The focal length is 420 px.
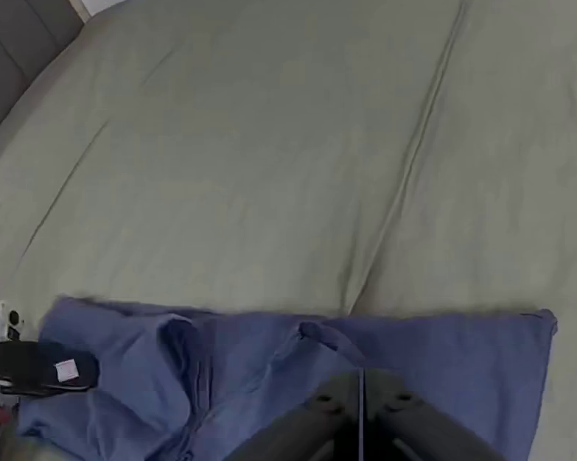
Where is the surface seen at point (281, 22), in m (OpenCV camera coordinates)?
(-0.019, -0.320, 0.596)

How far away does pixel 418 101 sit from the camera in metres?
0.39

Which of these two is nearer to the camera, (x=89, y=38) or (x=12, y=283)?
(x=12, y=283)

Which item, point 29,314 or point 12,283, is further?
point 12,283

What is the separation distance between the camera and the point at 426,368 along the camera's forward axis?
0.24 metres

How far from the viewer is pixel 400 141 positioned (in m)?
0.37

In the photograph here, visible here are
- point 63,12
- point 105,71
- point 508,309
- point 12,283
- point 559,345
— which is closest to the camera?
point 559,345

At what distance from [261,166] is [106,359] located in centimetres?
23.6

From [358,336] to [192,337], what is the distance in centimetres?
13.3

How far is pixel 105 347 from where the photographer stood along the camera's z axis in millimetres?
350

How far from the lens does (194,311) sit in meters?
0.35

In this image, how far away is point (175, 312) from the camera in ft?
1.17

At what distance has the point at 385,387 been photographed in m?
0.10

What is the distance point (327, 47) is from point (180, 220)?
287 millimetres

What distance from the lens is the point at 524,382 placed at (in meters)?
0.21

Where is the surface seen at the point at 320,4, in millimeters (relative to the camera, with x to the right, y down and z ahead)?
(40, -352, 588)

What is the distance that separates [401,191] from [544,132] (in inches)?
5.63

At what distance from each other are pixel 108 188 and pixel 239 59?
25.6cm

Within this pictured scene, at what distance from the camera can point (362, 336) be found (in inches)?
10.67

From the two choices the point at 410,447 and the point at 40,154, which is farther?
the point at 40,154

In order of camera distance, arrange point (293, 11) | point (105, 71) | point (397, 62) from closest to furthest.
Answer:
1. point (397, 62)
2. point (293, 11)
3. point (105, 71)

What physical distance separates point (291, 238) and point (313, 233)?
20 millimetres

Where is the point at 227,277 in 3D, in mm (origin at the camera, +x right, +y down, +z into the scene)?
(-53, 41, 358)
